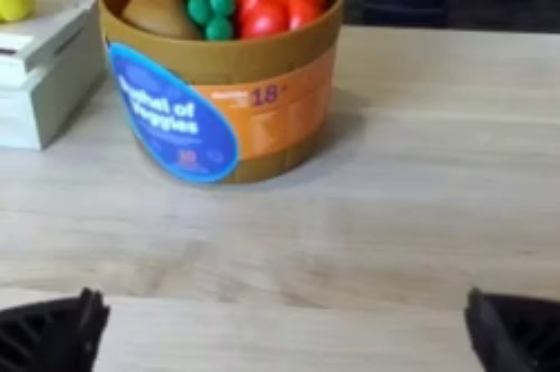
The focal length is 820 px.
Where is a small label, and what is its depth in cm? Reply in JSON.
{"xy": [182, 128], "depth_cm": 44.0}
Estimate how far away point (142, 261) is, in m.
0.425
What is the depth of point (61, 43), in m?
0.507
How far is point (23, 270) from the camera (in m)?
0.418
